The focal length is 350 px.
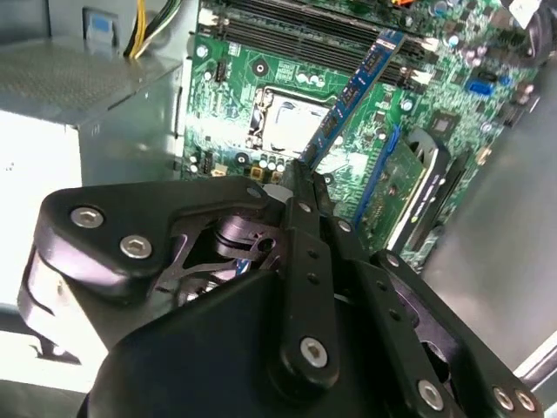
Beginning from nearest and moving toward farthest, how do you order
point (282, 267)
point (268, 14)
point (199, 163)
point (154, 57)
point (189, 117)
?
point (282, 267)
point (268, 14)
point (154, 57)
point (189, 117)
point (199, 163)

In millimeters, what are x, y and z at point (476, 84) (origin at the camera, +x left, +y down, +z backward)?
(-142, -87, -244)

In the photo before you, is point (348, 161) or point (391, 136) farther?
point (348, 161)

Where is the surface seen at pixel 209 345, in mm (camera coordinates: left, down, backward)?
(13, 26, -64)

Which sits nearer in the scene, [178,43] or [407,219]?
[407,219]

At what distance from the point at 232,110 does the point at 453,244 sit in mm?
225

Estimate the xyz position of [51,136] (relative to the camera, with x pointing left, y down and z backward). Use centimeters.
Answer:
(9.0, -2.8, -13.5)

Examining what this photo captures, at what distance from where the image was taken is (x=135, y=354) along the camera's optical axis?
2.21 inches

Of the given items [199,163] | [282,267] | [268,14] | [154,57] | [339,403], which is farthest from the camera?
[199,163]

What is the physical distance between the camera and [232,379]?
0.060 metres

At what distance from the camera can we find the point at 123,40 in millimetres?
258

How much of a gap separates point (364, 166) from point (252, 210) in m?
0.199

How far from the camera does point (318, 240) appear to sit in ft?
0.339

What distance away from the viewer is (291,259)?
0.088m

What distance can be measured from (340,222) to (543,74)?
0.713 feet

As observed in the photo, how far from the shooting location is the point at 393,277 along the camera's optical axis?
4.55 inches

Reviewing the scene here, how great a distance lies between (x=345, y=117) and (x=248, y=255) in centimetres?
9.0

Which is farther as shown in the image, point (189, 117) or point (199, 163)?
point (199, 163)

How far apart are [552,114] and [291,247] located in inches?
9.38

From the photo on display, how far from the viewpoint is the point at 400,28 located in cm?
23.3

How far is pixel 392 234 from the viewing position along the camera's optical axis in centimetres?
23.9

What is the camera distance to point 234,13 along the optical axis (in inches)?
9.08

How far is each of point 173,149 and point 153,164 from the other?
5.0cm
